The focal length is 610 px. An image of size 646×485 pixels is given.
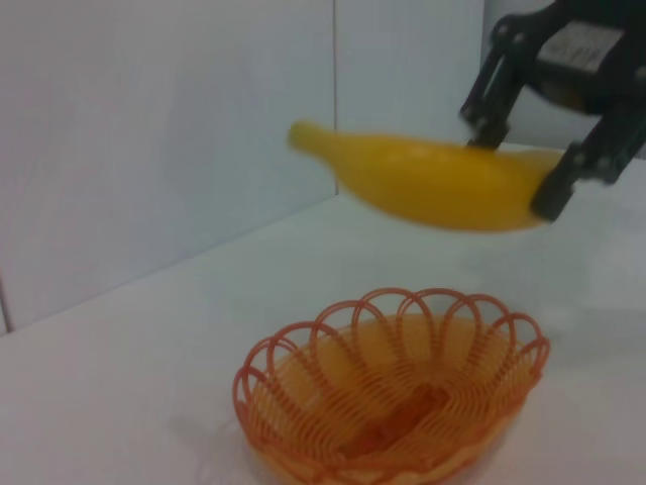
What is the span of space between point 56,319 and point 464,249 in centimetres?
34.1

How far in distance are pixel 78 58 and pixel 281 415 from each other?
0.274 meters

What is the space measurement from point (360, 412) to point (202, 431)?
3.41 inches

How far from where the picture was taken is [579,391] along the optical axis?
1.163 feet

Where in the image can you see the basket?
[304,338]

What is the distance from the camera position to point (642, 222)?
596 millimetres

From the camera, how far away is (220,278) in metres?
0.512

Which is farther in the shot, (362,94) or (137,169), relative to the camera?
(362,94)

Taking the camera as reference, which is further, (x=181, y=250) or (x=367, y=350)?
(x=181, y=250)

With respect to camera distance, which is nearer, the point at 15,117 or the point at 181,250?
the point at 15,117

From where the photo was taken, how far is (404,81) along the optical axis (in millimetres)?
745

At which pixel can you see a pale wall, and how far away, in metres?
[152, 132], 0.476 metres

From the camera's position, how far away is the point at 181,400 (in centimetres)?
36.1

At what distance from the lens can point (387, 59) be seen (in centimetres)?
70.4

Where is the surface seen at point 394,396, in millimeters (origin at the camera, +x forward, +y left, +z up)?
(336, -42, -82)

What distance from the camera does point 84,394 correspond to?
1.215 feet

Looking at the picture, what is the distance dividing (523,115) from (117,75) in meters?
0.647

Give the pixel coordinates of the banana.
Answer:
(444, 182)

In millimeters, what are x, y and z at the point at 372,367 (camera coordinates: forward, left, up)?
(350, -32, -69)

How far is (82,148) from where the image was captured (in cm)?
43.3
